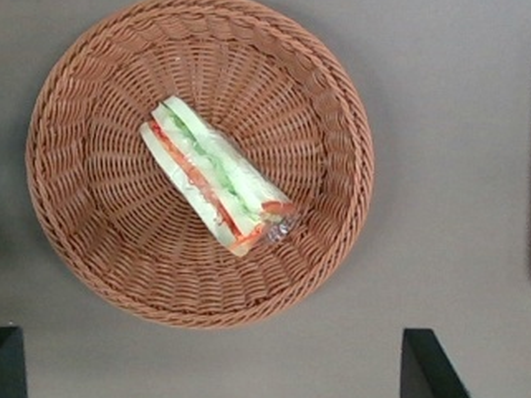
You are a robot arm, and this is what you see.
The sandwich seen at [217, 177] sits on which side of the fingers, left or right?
left
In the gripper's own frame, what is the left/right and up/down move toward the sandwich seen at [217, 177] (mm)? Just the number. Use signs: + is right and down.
[-23, 38]
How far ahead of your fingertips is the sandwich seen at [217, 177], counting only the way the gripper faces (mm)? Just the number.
335
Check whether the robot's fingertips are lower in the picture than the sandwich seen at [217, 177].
yes
